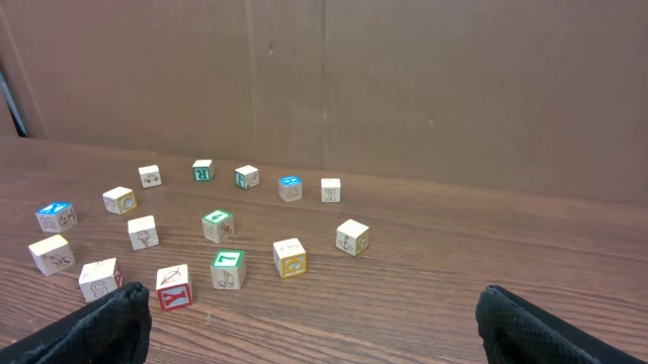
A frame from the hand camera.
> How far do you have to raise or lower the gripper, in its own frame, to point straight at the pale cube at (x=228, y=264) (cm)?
The TCP, moving up or down in the gripper frame to center on the pale cube at (x=228, y=264), needs to go 15.2 cm down.
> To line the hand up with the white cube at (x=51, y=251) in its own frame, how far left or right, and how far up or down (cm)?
In the gripper frame, pointing the fingers straight at the white cube at (x=51, y=251) calls for a shift of 30.6 cm to the left and 15.4 cm down.
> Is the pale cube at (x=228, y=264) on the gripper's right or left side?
Left, judging by the image.
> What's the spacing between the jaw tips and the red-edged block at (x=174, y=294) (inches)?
I estimate 11.0 in.
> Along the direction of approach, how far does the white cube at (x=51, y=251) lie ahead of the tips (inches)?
Approximately 8.9 in.
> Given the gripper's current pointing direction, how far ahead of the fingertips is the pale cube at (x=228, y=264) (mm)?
204 mm from the fingertips.
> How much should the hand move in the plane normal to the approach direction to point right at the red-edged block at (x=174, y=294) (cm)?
Go 14.5 cm to the left and 16.4 cm down.
